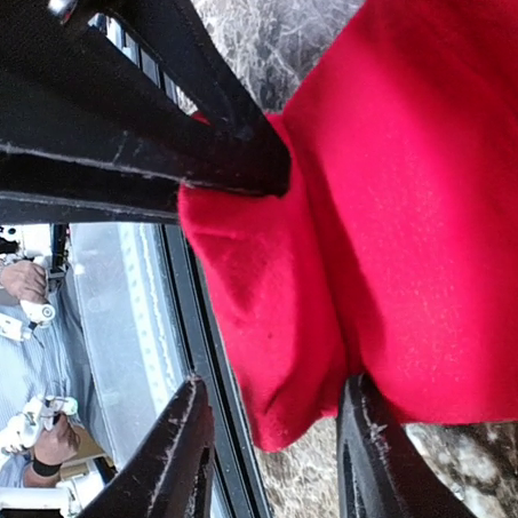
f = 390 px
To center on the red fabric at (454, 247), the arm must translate right.
